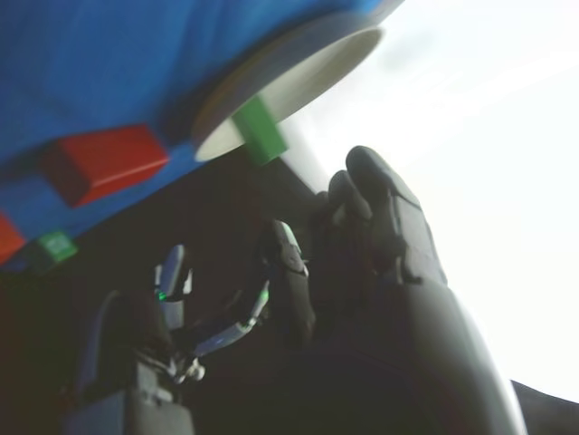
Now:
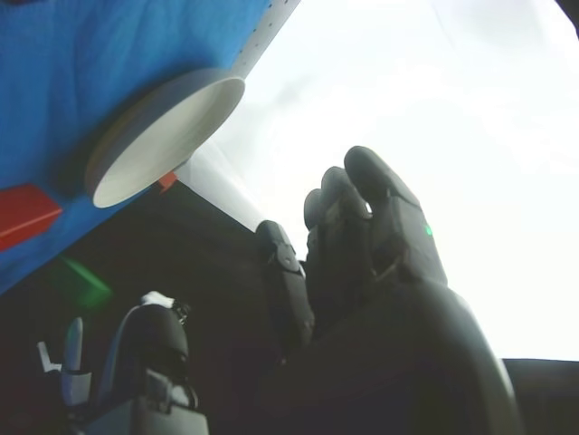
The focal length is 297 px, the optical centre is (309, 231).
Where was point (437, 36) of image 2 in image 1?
out of view
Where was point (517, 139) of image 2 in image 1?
out of view
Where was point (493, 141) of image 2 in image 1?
out of view
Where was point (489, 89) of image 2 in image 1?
out of view
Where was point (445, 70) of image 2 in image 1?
out of view
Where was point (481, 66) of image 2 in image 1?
out of view
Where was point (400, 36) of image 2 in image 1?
out of view
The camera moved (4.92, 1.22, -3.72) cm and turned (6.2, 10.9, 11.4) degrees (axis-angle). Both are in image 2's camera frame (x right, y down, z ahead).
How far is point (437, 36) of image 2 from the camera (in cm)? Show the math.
Same point in image 1: out of view, so can't triangulate
Depth ≈ 34.6 cm
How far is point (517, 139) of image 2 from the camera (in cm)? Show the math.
Same point in image 1: out of view, so can't triangulate
Depth ≈ 38.2 cm
